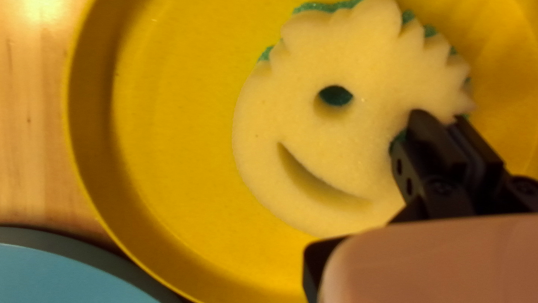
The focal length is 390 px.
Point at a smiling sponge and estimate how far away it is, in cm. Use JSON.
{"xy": [360, 65], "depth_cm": 13.9}
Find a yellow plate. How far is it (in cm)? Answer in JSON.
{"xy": [190, 10], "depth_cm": 17.0}
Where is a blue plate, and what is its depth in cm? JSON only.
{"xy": [30, 286], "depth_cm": 27.2}
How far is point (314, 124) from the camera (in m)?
0.150
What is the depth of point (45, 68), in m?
0.189
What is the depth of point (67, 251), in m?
0.228
